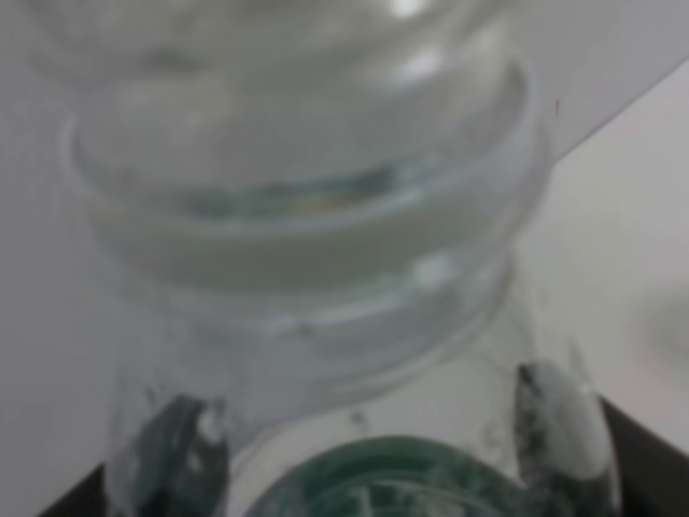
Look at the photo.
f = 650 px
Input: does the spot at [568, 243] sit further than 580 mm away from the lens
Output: No.
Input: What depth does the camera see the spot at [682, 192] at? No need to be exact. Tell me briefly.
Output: The camera is 440 mm from the spot at [682, 192].
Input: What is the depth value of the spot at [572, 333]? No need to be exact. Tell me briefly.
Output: 373 mm from the camera.
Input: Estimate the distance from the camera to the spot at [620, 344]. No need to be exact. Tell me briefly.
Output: About 359 mm.
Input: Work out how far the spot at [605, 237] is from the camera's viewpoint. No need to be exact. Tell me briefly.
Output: I'd say 426 mm.
